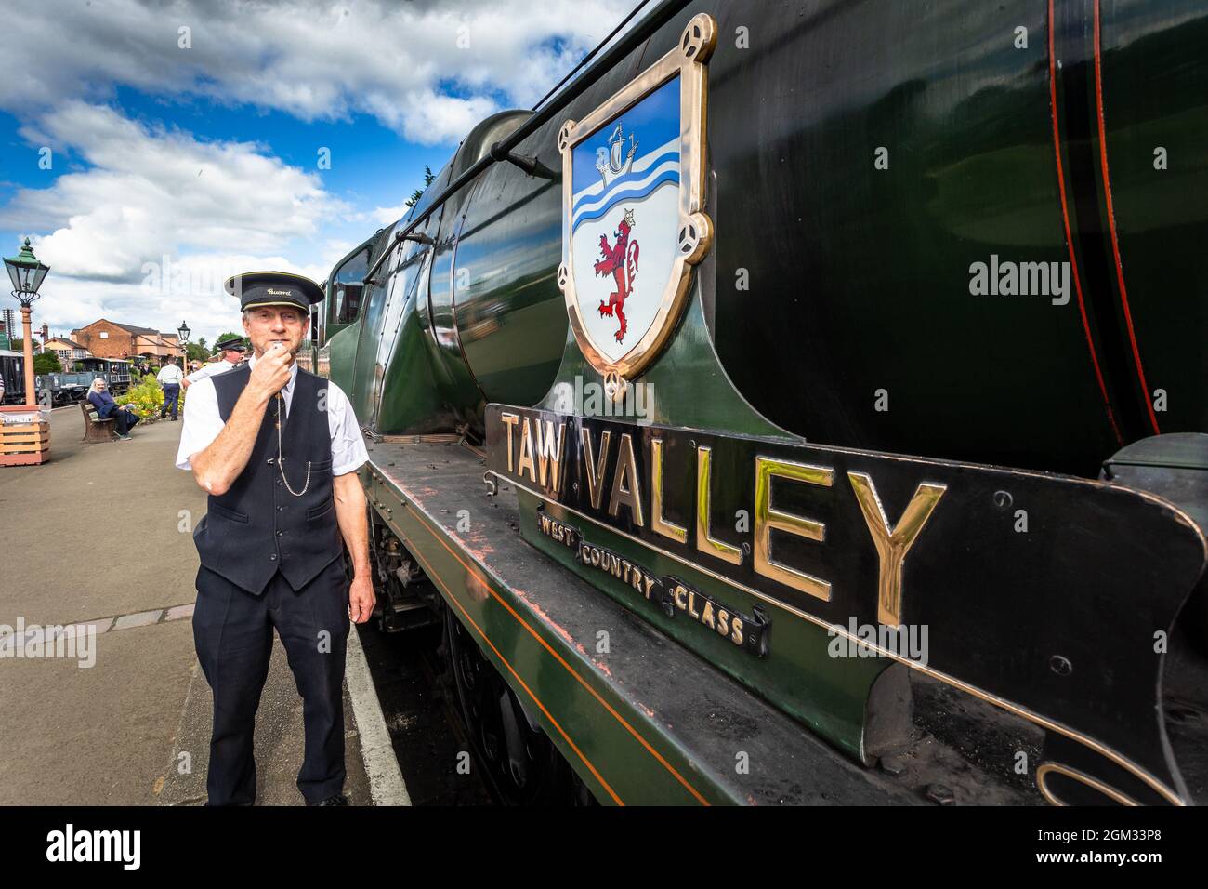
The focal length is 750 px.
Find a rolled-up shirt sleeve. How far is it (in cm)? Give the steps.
Location: (343, 433)
Opposite edges: (329, 380), (353, 471)
Apparent size = sqrt((353 - 329)**2 + (471 - 380)**2) = 94 px
Physical size ~ 31.9 cm
Depth = focal length * physical size / apparent size = 750 * 31.9 / 94 = 254.5 cm
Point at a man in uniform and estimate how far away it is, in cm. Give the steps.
Location: (274, 537)
Opposite edges: (270, 272), (307, 802)
Apparent size = sqrt((307 - 270)**2 + (802 - 272)**2) = 531 px
Physical size ~ 167.3 cm
Depth = focal length * physical size / apparent size = 750 * 167.3 / 531 = 236.3 cm
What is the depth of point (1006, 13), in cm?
118.7
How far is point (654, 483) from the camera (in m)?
1.615
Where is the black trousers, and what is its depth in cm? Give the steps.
Location: (246, 672)
Opposite edges: (252, 803), (273, 576)
Apparent size = sqrt((273 - 252)**2 + (803 - 576)**2) = 228 px
Physical size ~ 73.3 cm
Depth = focal length * physical size / apparent size = 750 * 73.3 / 228 = 241.1 cm
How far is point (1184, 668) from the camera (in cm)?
142.8
